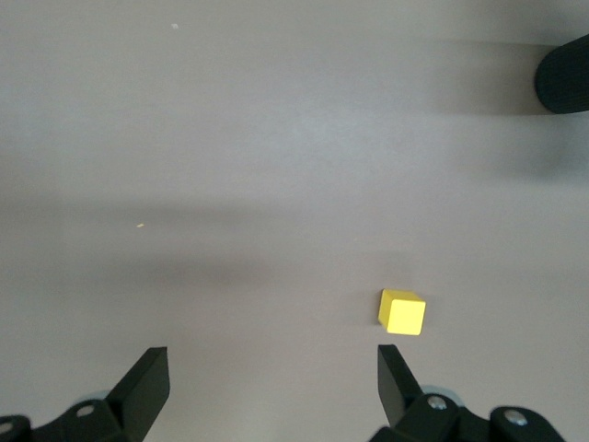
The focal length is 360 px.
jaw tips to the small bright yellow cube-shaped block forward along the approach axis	33cm.
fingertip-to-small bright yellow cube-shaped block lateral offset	16cm to the right.
